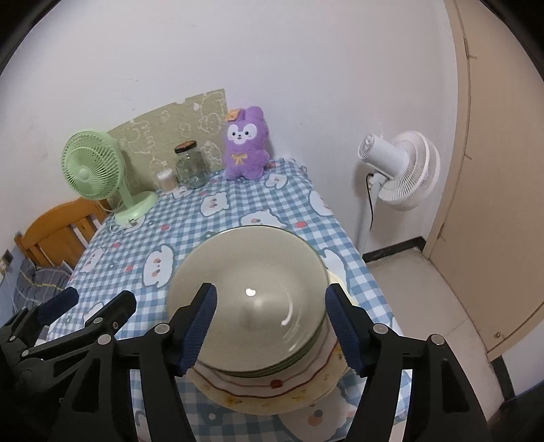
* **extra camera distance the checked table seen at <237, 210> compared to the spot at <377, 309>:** 9.1 in
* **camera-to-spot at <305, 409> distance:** 6.4 in
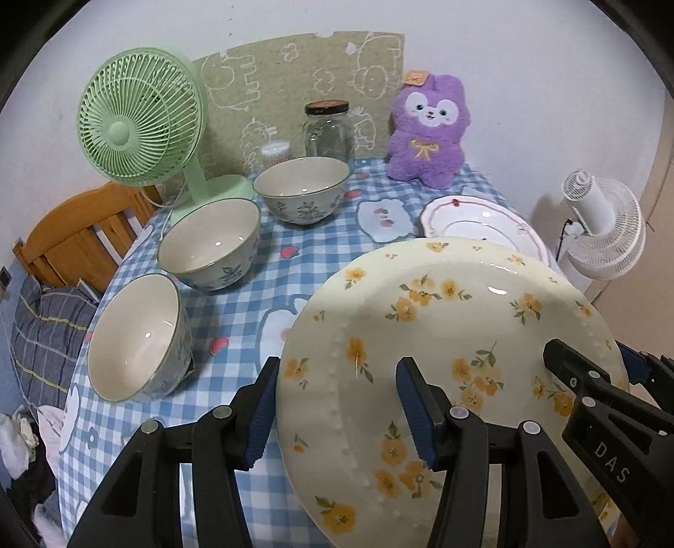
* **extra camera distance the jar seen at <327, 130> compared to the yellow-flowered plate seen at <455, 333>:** 7.9 in
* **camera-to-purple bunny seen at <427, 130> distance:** 13.3 in
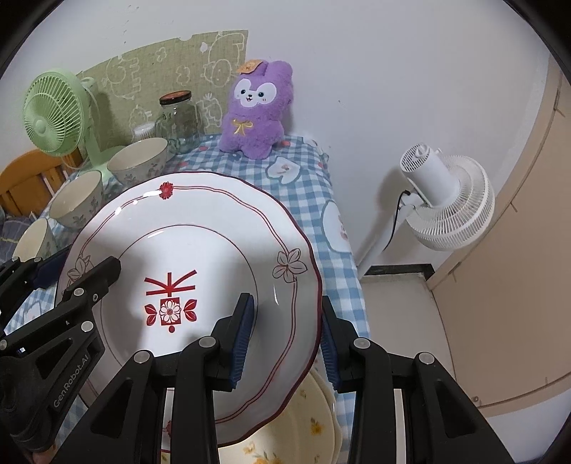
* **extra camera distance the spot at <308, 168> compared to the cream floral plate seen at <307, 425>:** 11.3 in
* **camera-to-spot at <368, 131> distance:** 19.9 in
